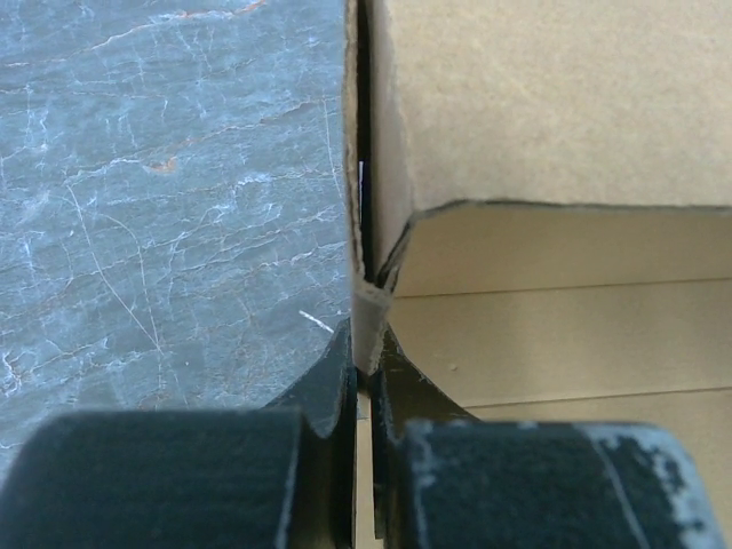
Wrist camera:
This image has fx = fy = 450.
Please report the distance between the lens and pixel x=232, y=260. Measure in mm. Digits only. 253
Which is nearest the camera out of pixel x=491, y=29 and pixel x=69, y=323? pixel x=491, y=29
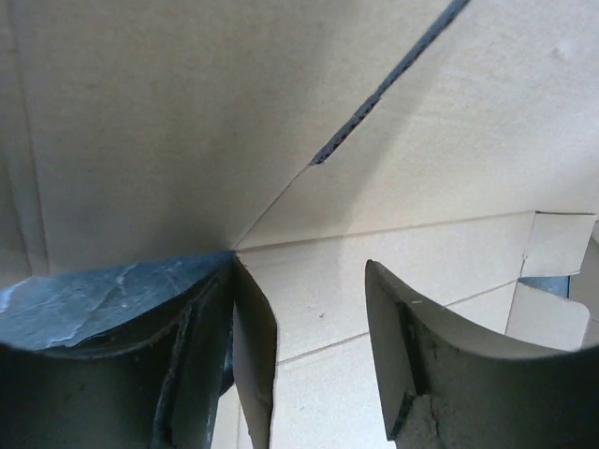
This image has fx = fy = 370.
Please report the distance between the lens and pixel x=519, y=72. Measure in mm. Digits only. 158
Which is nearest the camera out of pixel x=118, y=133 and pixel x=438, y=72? pixel x=118, y=133
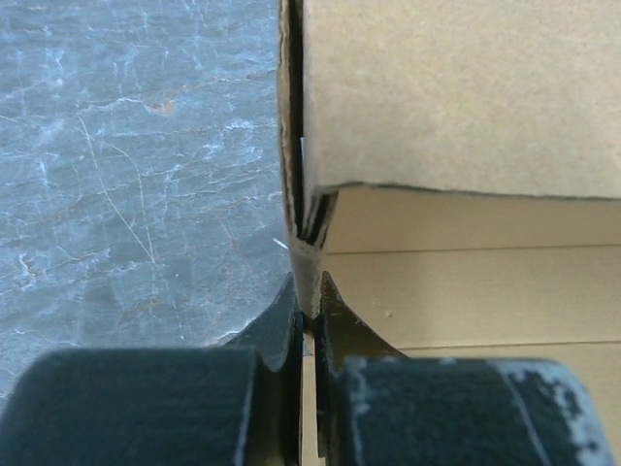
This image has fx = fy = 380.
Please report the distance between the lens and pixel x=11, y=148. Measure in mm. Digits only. 253
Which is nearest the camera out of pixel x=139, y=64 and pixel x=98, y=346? pixel x=98, y=346
